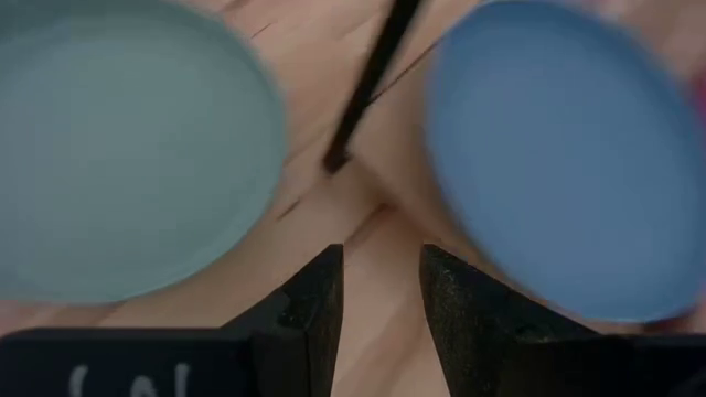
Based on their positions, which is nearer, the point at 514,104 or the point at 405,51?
the point at 514,104

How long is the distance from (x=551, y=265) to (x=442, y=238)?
0.183ft

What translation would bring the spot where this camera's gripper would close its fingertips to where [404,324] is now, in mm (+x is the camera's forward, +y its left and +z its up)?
(112, -20, -57)

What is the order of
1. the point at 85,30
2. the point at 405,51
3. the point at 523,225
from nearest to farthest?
the point at 523,225
the point at 85,30
the point at 405,51

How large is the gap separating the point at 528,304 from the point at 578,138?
7.57 inches

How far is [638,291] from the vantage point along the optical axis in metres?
0.187

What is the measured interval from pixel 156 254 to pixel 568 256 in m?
0.220

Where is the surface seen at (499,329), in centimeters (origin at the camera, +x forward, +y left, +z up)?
(6.2, -2.5, -2.2)

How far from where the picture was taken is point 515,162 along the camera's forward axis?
20.0 cm

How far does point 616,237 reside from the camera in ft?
0.665

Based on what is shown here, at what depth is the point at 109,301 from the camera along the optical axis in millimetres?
169

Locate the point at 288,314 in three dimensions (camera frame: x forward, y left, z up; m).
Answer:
(0.064, 0.012, -0.020)

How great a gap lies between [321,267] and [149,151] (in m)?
0.171

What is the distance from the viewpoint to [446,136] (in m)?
0.185

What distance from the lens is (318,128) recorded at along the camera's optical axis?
0.245 metres

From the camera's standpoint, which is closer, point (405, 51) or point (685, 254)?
point (685, 254)

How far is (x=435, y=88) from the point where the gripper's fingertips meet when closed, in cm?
11.1

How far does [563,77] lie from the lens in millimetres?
227

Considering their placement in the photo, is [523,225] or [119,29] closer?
[523,225]

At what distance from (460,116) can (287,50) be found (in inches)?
5.41

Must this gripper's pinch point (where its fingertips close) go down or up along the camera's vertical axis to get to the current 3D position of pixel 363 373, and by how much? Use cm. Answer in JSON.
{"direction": "down", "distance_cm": 8.1}

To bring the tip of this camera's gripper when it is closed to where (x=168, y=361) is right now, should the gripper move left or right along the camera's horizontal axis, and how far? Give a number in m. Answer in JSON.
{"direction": "left", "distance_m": 0.028}

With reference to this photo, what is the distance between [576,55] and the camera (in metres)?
0.233

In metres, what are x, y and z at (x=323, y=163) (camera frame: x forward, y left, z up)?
(0.231, 0.020, 0.025)

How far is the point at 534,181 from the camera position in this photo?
0.200m

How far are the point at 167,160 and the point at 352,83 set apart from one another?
136mm

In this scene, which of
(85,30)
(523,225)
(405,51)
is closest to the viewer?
(523,225)
